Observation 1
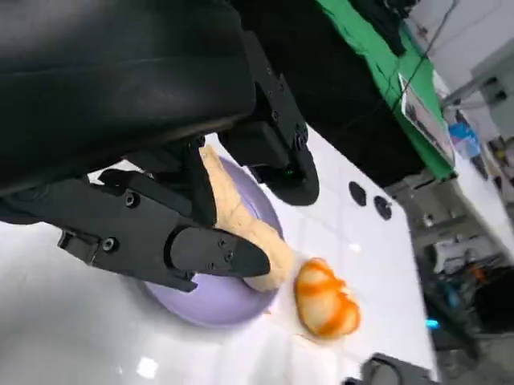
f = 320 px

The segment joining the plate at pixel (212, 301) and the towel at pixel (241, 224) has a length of 8 centimetres.
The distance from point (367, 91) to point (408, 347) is 61 centimetres.
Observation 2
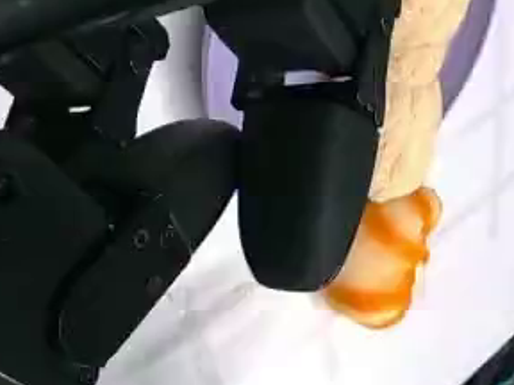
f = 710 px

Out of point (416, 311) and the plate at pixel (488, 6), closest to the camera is the plate at pixel (488, 6).
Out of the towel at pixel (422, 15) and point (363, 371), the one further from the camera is point (363, 371).
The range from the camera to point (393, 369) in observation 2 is 61 centimetres.
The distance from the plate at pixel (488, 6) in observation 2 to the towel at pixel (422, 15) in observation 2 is 11 centimetres.
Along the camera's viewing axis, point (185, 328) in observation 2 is 42 centimetres out.
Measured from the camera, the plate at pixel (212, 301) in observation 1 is 32 centimetres away.
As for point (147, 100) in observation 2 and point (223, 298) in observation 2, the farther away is point (223, 298) in observation 2.
